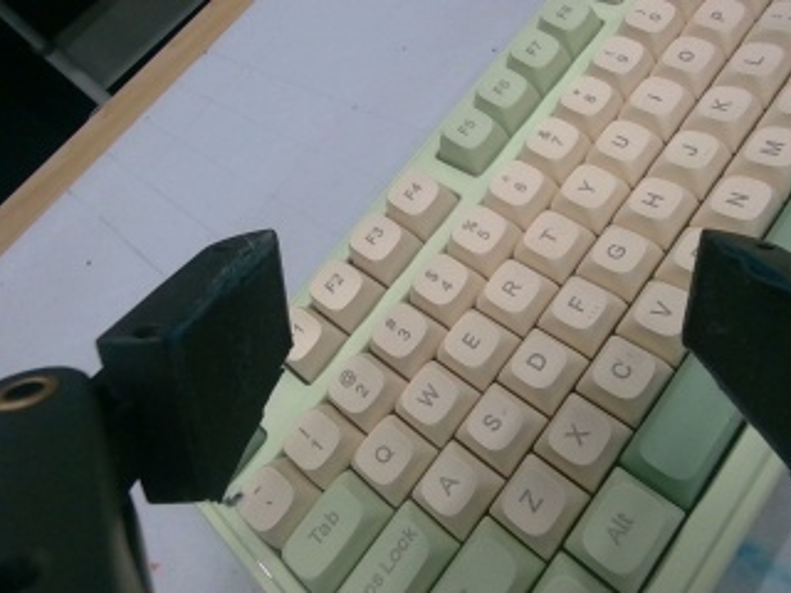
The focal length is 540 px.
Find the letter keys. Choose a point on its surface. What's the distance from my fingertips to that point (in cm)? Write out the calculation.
Where the fingertips would meet: at (484, 273), depth ≈ 10.8 cm
Letter keys: at (517, 324), depth ≈ 14.8 cm
Forward = object depth - fingertip depth = 14.8 - 10.8 = 4.0 cm
Right of the fingertips ≈ 1.1 cm
Down from the fingertips ≈ 1.2 cm
Distance = sqrt(forward^2 + right^2 + down^2) = sqrt(4.0^2 + 1.1^2 + 1.2^2) = 4.3 cm
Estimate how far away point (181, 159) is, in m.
0.294
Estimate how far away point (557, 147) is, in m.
0.165
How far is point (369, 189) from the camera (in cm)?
23.4
